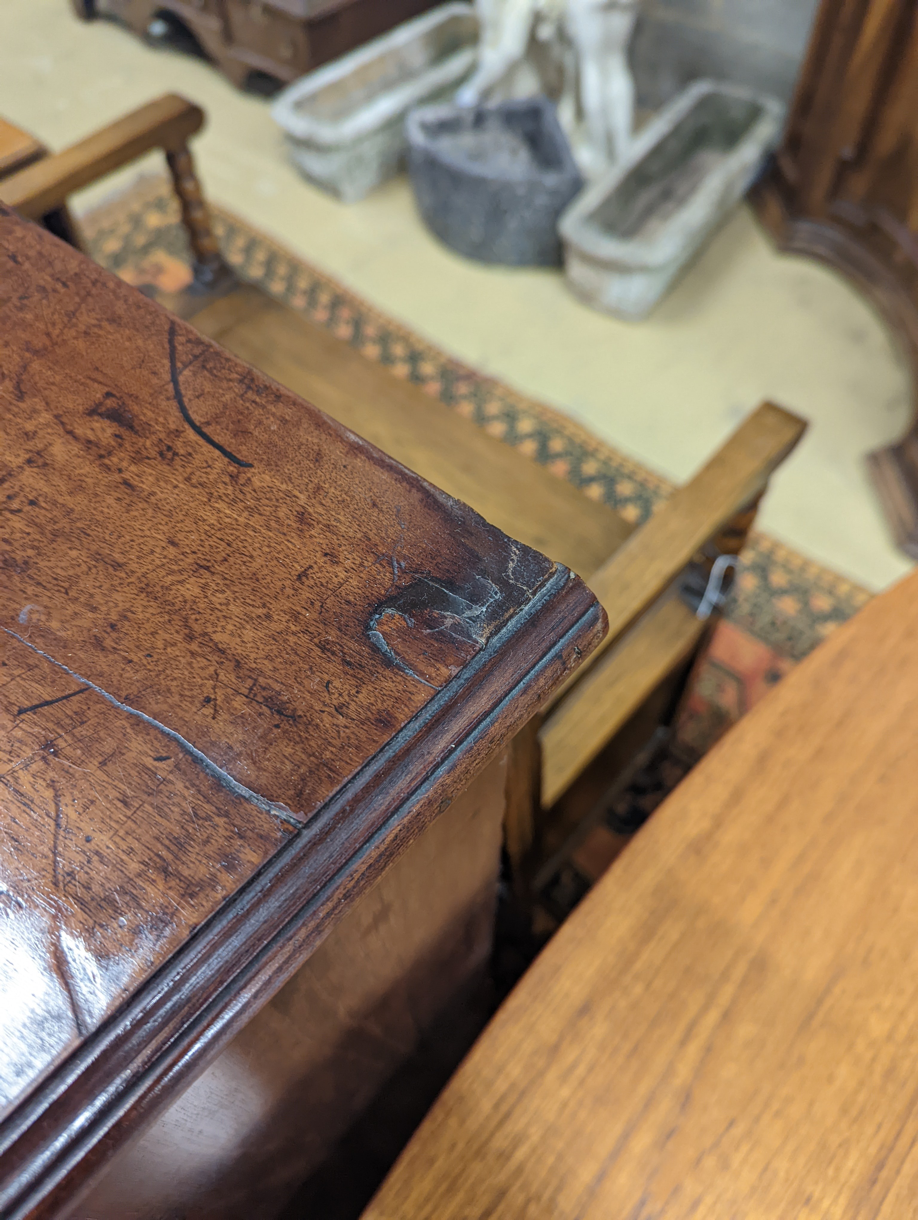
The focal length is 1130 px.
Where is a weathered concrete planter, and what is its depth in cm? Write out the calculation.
Pixel: (666, 195)
Endpoints: (580, 295), (754, 93)
Apparent size = √((754 − 580)² + (295 − 93)²) = 267 px
Physical size ≈ 45.0 cm
Distance = focal length × physical size ÷ apparent size = 1130 × 45.0 ÷ 267 = 190.4 cm
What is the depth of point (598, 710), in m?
1.111
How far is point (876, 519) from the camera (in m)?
1.648
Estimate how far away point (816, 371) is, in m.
1.822
